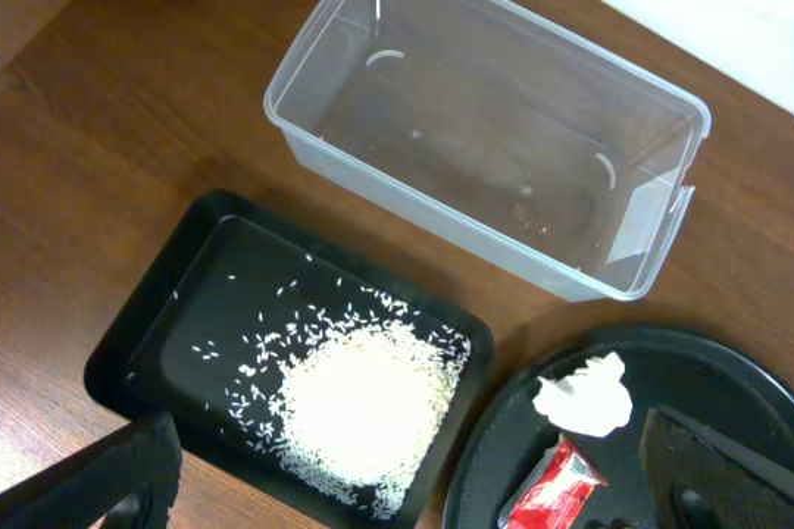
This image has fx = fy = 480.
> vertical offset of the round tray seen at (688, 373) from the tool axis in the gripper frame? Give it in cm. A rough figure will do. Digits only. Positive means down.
+21
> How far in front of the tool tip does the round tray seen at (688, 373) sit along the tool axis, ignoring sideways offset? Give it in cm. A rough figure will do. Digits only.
27
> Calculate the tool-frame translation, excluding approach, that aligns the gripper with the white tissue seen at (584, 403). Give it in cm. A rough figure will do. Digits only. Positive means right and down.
[+13, +19]
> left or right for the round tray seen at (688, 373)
right
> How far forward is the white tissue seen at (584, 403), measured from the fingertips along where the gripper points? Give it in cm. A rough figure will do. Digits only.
22
